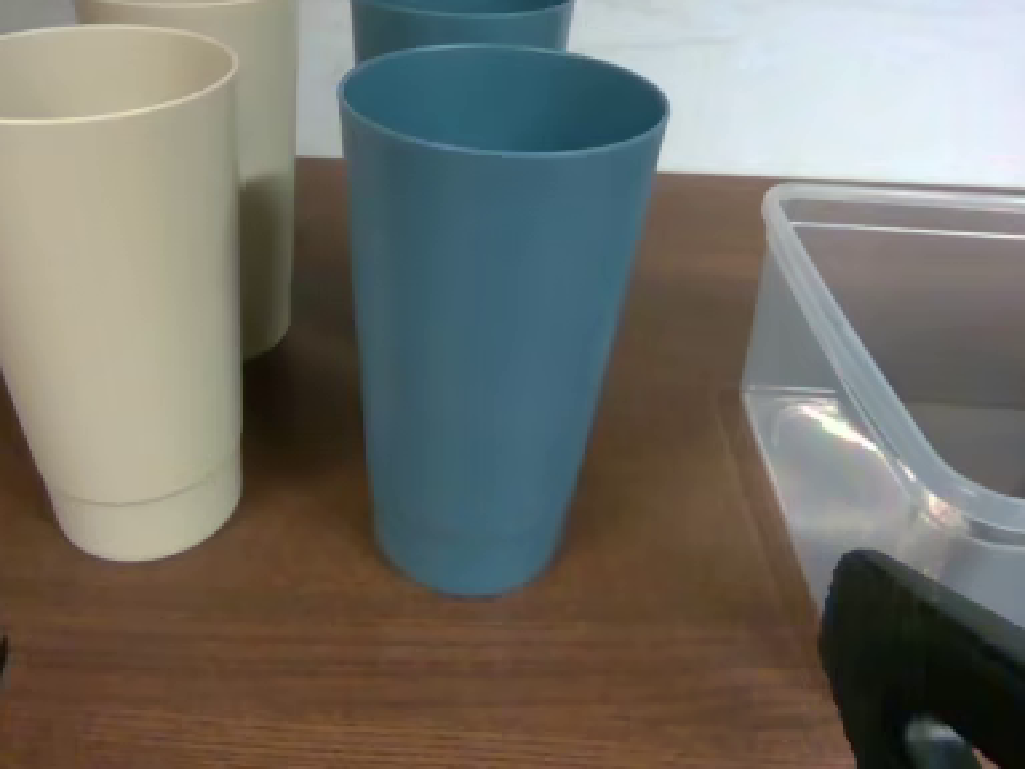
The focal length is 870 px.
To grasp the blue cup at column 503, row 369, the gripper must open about 7 centimetres.
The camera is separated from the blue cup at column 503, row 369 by 24 centimetres.
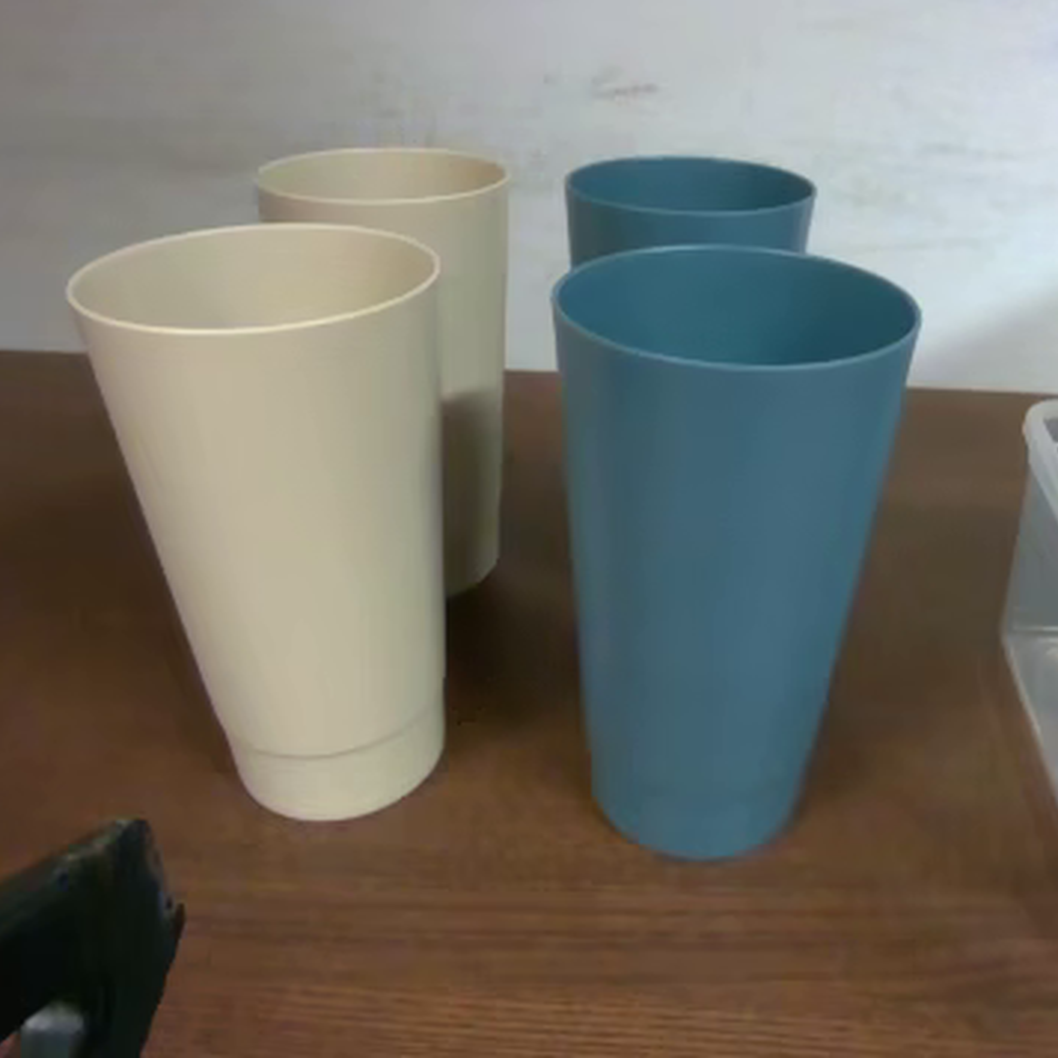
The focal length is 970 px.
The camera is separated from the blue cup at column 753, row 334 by 28 centimetres.
